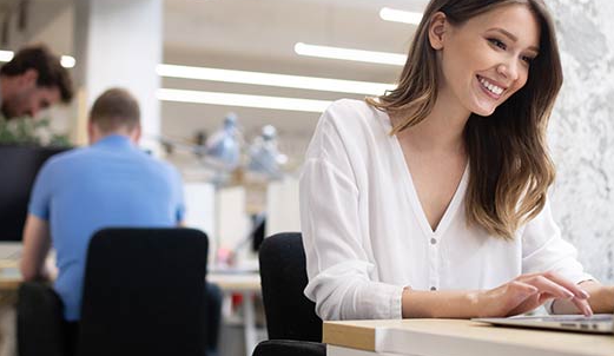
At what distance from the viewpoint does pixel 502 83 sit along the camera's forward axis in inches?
55.4

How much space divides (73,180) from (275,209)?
1419 millimetres

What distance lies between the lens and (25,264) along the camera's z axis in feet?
9.61

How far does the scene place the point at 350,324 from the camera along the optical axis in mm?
965

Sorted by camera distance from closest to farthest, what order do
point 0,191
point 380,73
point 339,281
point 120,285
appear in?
1. point 339,281
2. point 120,285
3. point 0,191
4. point 380,73

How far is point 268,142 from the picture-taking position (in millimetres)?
4309

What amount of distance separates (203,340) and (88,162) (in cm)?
63

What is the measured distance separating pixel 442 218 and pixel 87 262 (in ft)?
4.22

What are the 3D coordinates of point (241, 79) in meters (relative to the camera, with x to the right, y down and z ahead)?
(-0.81, -1.21, 11.35)

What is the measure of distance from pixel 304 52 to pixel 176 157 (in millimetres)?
4654

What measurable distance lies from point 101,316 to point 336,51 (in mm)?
5644

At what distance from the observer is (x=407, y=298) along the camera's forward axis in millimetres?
1156

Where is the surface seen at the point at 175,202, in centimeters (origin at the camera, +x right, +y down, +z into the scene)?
(-44, 8, 307)

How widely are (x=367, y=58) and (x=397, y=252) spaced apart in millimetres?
7236

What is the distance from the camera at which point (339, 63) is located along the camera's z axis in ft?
40.7

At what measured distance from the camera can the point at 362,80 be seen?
1281cm

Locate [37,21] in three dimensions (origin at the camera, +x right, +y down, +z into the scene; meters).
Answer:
(-2.42, -1.40, 8.36)

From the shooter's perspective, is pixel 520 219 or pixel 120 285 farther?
pixel 120 285

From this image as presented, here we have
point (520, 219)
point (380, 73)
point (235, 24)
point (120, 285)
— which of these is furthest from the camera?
point (380, 73)

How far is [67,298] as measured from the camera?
262 centimetres

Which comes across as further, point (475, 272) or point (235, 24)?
point (235, 24)

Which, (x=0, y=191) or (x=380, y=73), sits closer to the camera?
(x=0, y=191)

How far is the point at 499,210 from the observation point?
1411mm
